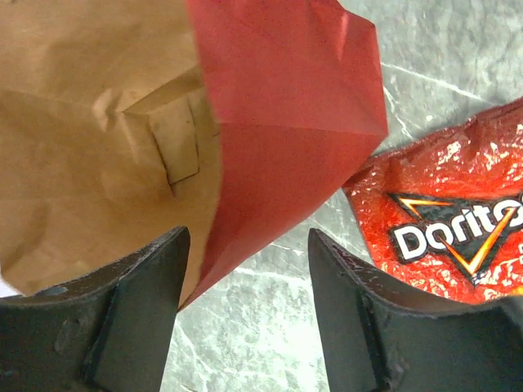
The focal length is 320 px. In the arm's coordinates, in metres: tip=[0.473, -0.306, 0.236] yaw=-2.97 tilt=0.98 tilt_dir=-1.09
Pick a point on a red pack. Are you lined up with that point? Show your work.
Red pack: at (436, 202)
Where the gripper would land if lowered vertically: (351, 223)
Error right in the picture ≈ 0.082 m
Error up in the picture ≈ 0.021 m
Picture right, in the arm's axes = (cos(yaw), sin(yaw)) = (cos(-2.97), sin(-2.97)) = (-0.985, -0.171)
Picture up, in the arm's axes = (-sin(yaw), cos(yaw)) = (0.171, -0.985)
Move = error right · picture right + error up · picture up = 0.082 · (-0.985, -0.171) + 0.021 · (0.171, -0.985) = (-0.077, -0.035) m
Target = tip + move = (0.473, -0.306) + (-0.077, -0.035) = (0.396, -0.341) m
Distance to move = √((-0.077)² + (-0.035)²) = 0.085 m
Lined up (within 0.02 m)? 0.085 ≥ 0.02, so no
